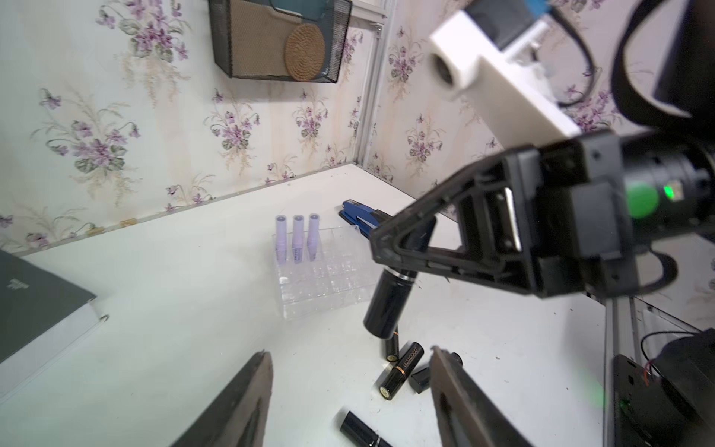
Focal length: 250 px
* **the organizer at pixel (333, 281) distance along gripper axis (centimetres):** 27.7
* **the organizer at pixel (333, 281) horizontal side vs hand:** left
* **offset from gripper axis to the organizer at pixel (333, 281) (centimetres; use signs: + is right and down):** -3.3, 19.4
